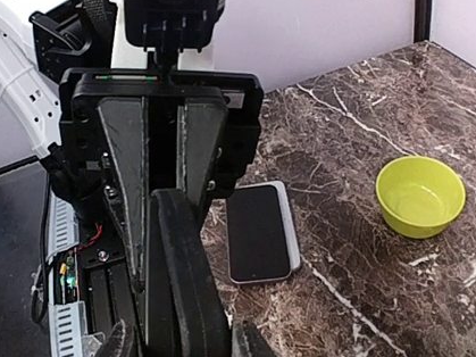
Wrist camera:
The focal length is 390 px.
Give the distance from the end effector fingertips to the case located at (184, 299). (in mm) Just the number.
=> 16
